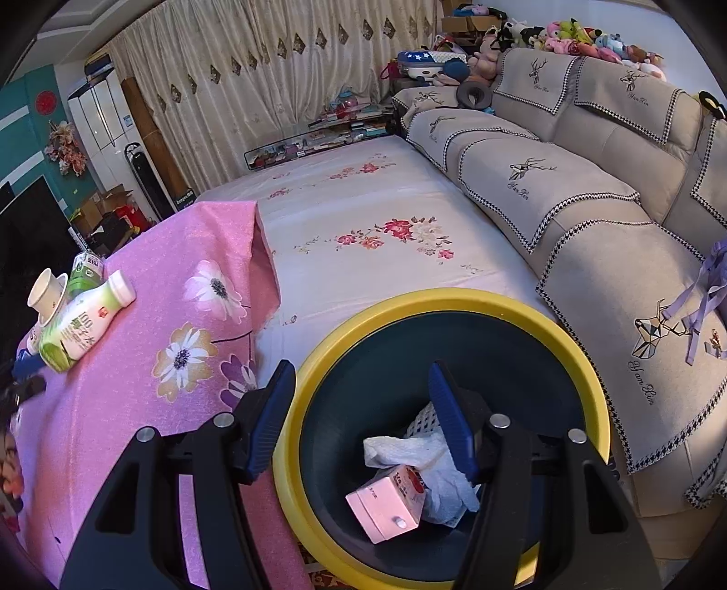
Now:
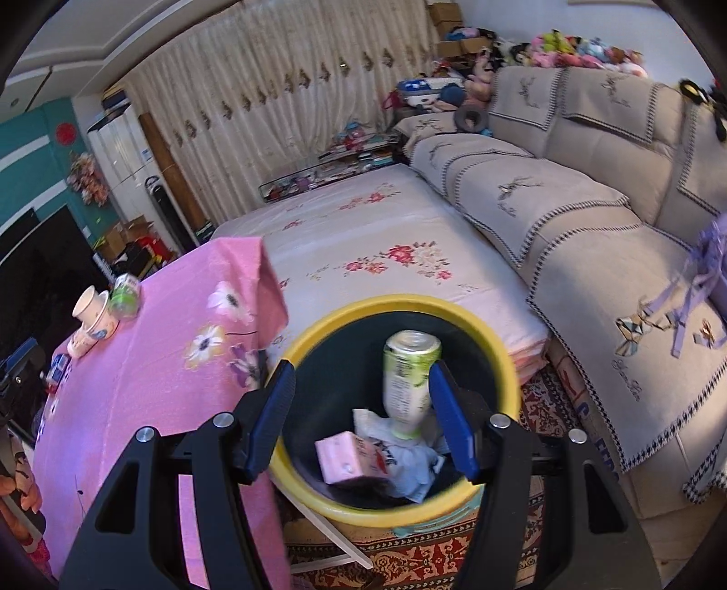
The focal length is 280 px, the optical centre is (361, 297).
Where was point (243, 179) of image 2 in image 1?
[227, 146]
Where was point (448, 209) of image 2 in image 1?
[447, 185]
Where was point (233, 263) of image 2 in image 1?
[218, 235]
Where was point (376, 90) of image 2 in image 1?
[374, 60]
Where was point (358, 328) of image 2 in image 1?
[398, 332]
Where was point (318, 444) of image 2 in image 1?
[352, 496]
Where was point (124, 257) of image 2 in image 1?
[100, 229]
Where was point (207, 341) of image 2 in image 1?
[185, 354]
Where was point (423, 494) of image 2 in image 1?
[459, 518]
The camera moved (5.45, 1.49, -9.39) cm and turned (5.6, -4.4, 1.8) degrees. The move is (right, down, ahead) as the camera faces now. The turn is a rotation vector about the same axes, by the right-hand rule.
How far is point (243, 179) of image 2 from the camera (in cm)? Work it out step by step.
In image 1: (227, 146)
Lens distortion: too large to triangulate
Estimated depth ≈ 251.5 cm
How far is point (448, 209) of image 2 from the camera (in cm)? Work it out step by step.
In image 1: (447, 185)
Lens distortion: too large to triangulate
Estimated depth ≈ 140.4 cm
